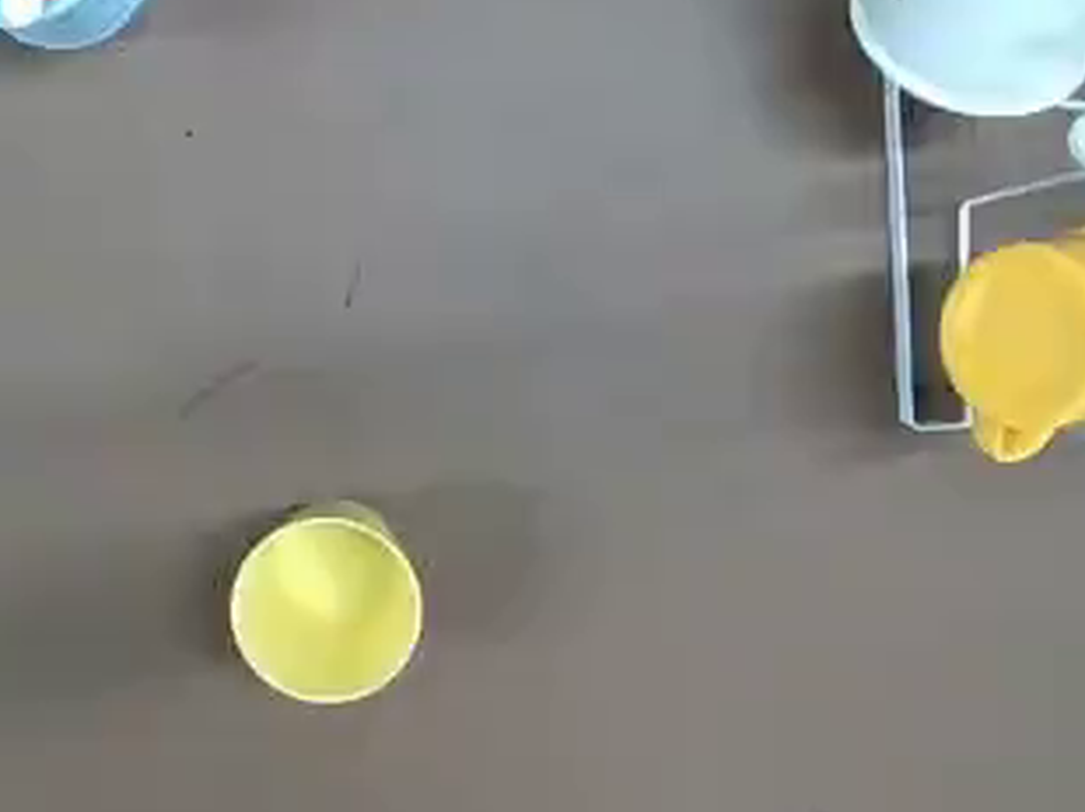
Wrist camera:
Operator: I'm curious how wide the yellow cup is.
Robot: 7.9 centimetres
